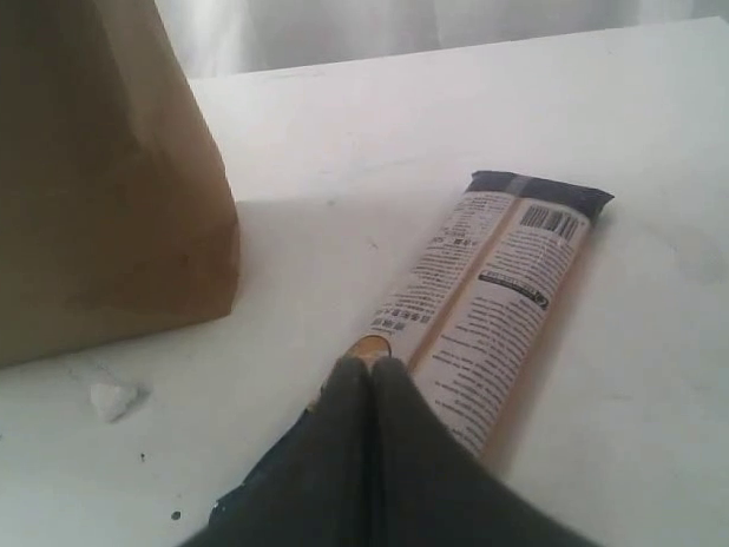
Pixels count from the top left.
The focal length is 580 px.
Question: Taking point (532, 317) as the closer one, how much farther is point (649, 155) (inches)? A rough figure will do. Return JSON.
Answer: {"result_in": 5}

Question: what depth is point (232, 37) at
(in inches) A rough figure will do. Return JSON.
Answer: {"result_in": 31}

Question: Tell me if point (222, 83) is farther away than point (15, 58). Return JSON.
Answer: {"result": true}

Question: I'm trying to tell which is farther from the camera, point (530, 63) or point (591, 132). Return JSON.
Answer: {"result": "point (530, 63)"}

